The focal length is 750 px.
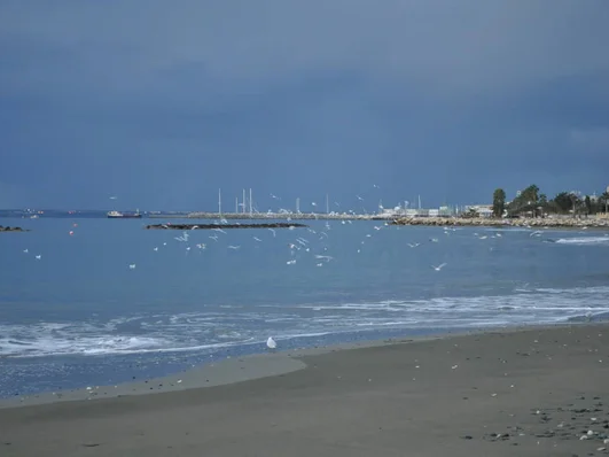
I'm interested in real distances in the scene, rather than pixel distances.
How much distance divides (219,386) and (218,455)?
356 cm

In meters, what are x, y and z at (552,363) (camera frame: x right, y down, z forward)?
(3.68, 2.00, 11.21)

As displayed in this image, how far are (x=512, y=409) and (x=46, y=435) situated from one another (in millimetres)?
4896

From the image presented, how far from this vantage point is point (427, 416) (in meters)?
8.02

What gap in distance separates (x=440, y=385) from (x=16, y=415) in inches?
206

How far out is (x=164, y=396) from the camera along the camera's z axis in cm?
955

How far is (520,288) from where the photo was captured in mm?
27855

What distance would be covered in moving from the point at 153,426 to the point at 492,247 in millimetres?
63922

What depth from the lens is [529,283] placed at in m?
30.7

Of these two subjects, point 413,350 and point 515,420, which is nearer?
point 515,420

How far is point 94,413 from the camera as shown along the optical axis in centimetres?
862

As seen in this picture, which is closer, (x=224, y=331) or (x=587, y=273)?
(x=224, y=331)

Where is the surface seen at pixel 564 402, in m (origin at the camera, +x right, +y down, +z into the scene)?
(2.91, 1.95, 8.45)

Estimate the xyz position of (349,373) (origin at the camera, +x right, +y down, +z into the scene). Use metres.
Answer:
(0.66, 2.13, 11.06)

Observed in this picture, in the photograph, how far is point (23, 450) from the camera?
7095 millimetres

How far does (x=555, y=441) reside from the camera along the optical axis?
21.9 ft

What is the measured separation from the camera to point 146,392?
9880mm

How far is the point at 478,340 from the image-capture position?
45.9ft

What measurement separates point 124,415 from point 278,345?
6.16 metres

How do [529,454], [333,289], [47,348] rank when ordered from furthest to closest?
[333,289], [47,348], [529,454]

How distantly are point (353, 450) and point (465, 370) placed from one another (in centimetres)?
459

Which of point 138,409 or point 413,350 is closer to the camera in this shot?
point 138,409

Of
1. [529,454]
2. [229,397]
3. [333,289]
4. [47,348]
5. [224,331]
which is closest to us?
[529,454]
